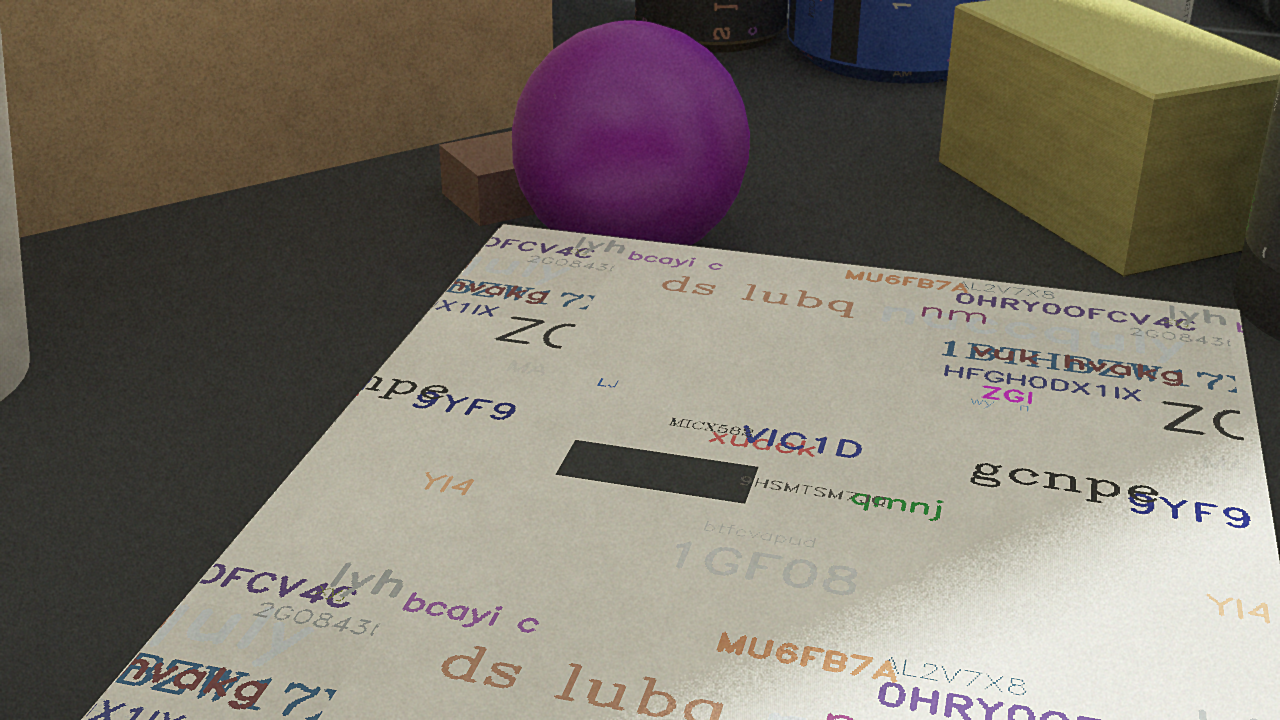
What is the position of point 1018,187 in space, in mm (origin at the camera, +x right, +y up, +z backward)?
(98, 45, -400)

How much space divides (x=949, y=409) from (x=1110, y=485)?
0.03 metres

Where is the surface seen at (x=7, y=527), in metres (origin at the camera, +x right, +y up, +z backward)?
(-0.114, -0.030, -0.277)

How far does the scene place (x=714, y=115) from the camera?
1.137ft

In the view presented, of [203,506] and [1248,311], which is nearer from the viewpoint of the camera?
[203,506]

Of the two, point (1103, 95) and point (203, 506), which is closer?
point (203, 506)

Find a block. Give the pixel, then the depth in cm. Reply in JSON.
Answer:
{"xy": [1109, 126], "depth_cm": 36.3}

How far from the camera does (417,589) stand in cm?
22.9

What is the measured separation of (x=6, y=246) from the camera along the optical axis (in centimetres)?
30.8

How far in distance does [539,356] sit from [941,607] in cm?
9.9

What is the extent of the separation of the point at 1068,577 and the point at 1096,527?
1.5 centimetres

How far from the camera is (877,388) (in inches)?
11.09

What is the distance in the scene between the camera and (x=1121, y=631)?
0.726 feet

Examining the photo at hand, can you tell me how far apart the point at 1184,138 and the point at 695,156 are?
4.50 inches

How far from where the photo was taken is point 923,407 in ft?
0.91

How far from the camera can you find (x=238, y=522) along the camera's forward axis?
279 millimetres

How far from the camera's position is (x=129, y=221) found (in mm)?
395

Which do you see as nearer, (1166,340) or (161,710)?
(161,710)
